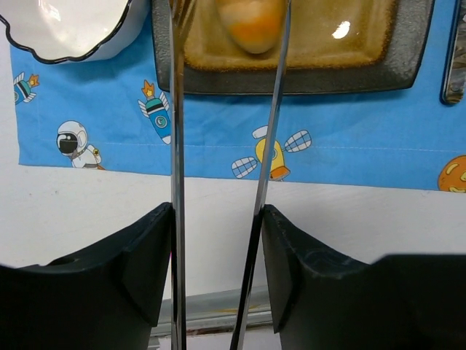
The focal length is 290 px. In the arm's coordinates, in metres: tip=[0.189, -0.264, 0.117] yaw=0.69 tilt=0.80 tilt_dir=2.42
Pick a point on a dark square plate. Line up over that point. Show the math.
Dark square plate: pixel (395, 72)
Going straight down, the gripper lands at: (242, 185)
Error right in the image ~ 0.112 m
Error up in the image ~ 0.085 m
Image right, in the arm's axes = (cos(yaw), sin(yaw)) = (cos(0.69), sin(0.69)) = (0.771, 0.637)
Image up, in the arm's axes = (-sin(yaw), cos(yaw)) = (-0.637, 0.771)
Move = error right * image right + error up * image up = 0.112 * (0.771, 0.637) + 0.085 * (-0.637, 0.771) = (0.032, 0.137) m
Target = tip + move = (0.189, -0.264) + (0.032, 0.137) = (0.221, -0.127) m
Length of the move = sqrt(0.032**2 + 0.137**2) = 0.141 m
Lined up before moving (within 0.02 m)? 0.141 >= 0.02, so no
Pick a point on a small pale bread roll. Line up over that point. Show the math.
Small pale bread roll: pixel (251, 21)
Going straight down, the gripper lands at: (242, 185)
Error right in the image ~ 0.011 m
Error up in the image ~ 0.122 m
Image right, in the arm's axes = (cos(yaw), sin(yaw)) = (cos(0.69), sin(0.69)) = (0.771, 0.637)
Image up, in the arm's axes = (-sin(yaw), cos(yaw)) = (-0.637, 0.771)
Move = error right * image right + error up * image up = 0.011 * (0.771, 0.637) + 0.122 * (-0.637, 0.771) = (-0.069, 0.101) m
Target = tip + move = (0.189, -0.264) + (-0.069, 0.101) = (0.120, -0.163) m
Length of the move = sqrt((-0.069)**2 + 0.101**2) = 0.122 m
Lined up before moving (within 0.02 m)? 0.122 >= 0.02, so no
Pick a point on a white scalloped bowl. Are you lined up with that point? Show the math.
White scalloped bowl: pixel (60, 30)
Going straight down, the gripper lands at: (242, 185)
Error right in the image ~ -0.168 m
Error up in the image ~ 0.142 m
Image right, in the arm's axes = (cos(yaw), sin(yaw)) = (cos(0.69), sin(0.69)) = (0.771, 0.637)
Image up, in the arm's axes = (-sin(yaw), cos(yaw)) = (-0.637, 0.771)
Move = error right * image right + error up * image up = -0.168 * (0.771, 0.637) + 0.142 * (-0.637, 0.771) = (-0.220, 0.002) m
Target = tip + move = (0.189, -0.264) + (-0.220, 0.002) = (-0.031, -0.262) m
Length of the move = sqrt((-0.220)**2 + 0.002**2) = 0.220 m
Lined up (within 0.02 m)? 0.220 >= 0.02, so no
